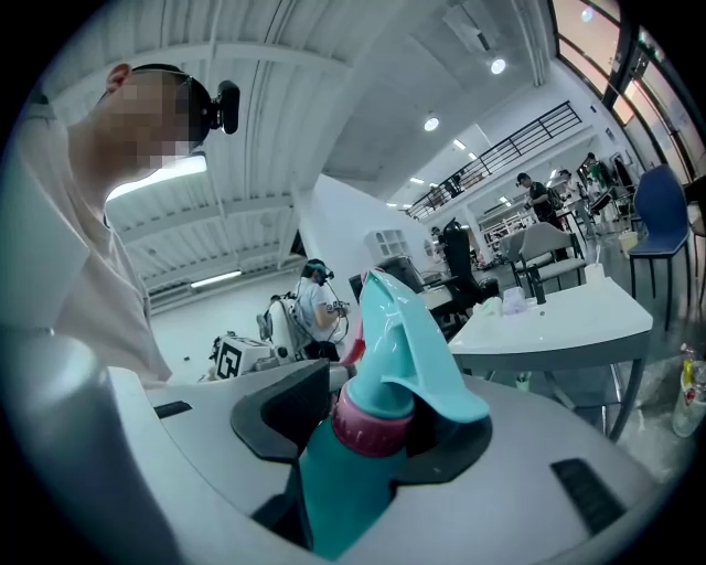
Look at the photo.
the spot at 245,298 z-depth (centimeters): 388.7
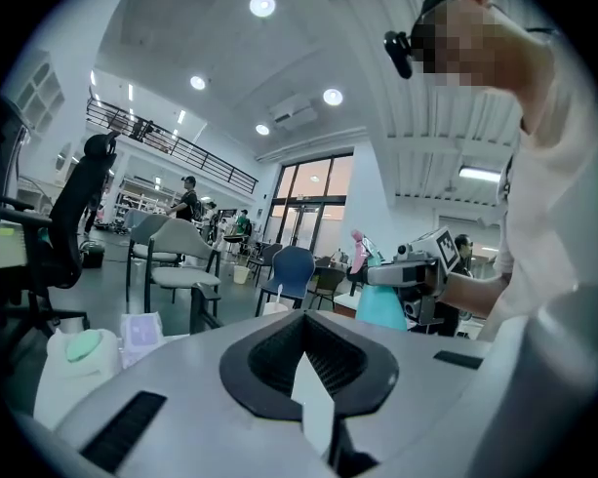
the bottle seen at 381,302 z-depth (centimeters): 16.7
